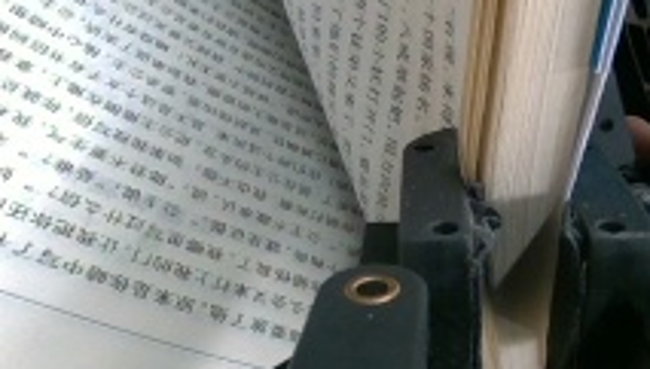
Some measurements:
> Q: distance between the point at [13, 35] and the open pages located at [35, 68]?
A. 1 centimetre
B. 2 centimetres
A. 1 centimetre
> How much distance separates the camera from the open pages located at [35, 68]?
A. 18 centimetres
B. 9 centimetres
A. 18 centimetres
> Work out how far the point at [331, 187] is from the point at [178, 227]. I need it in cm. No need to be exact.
5 centimetres
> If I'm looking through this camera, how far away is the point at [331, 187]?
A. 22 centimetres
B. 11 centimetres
A. 22 centimetres
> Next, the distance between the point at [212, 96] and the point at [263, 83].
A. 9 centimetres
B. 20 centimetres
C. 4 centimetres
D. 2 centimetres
D. 2 centimetres
